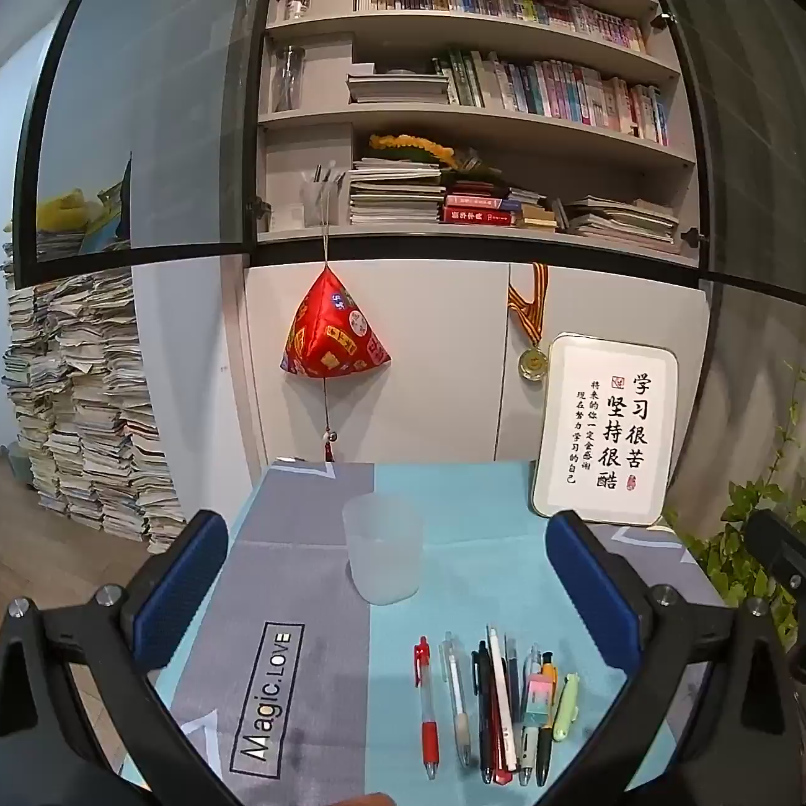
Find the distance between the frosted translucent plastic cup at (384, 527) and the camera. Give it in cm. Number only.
36
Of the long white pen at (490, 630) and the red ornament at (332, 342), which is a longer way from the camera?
red ornament
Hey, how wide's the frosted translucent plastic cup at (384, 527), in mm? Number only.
68
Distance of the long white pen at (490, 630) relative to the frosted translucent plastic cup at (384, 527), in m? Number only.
0.15
